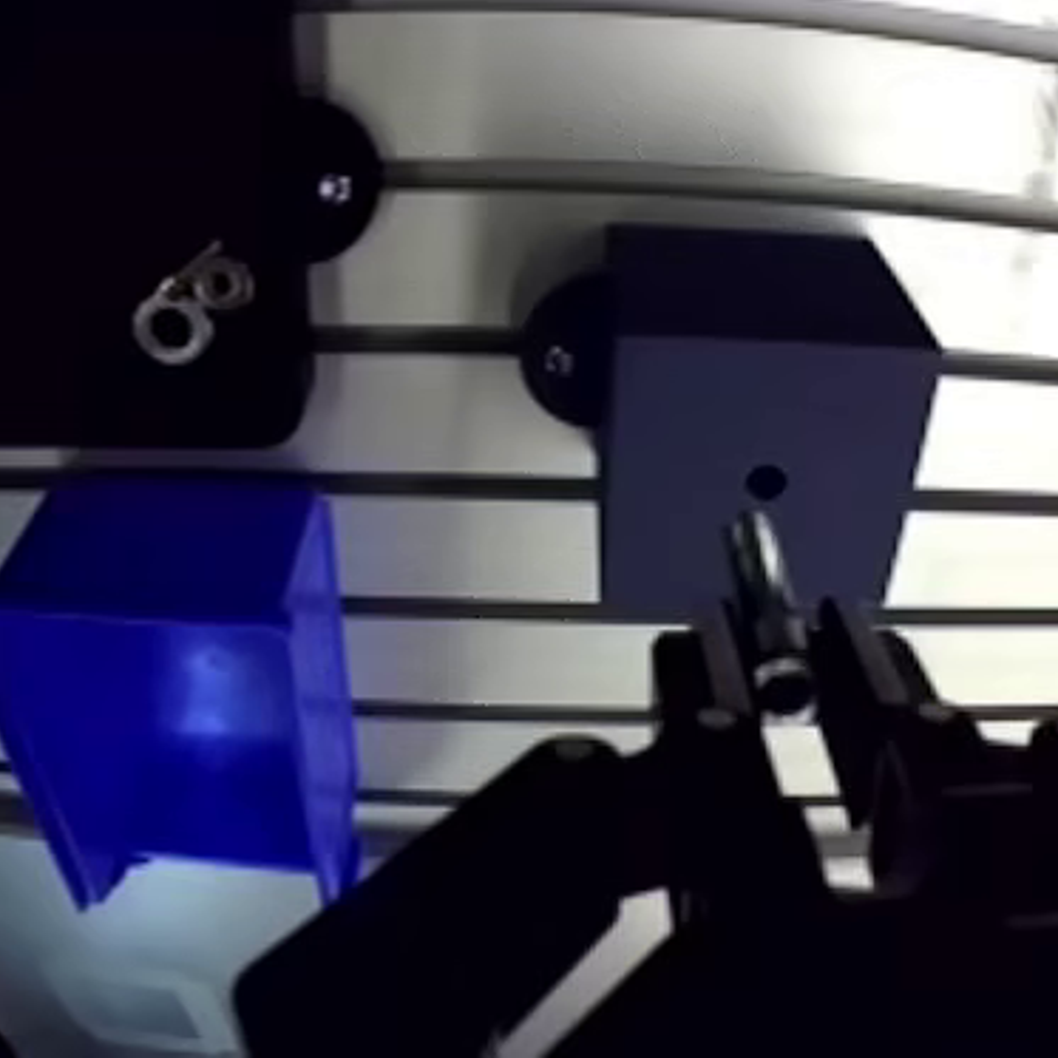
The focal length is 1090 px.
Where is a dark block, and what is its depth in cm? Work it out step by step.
Position in the image: (778, 355)
Edges: (612, 421), (923, 430)
Span in the image = sqrt((923 - 612)**2 + (430 - 421)**2) = 311 px
Actual span ~ 7.3 cm
Depth = focal length * actual span / span in the image = 1090 * 7.3 / 311 = 25.6 cm
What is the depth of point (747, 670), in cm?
15.4
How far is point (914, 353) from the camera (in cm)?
23.3
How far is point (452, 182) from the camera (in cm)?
28.4
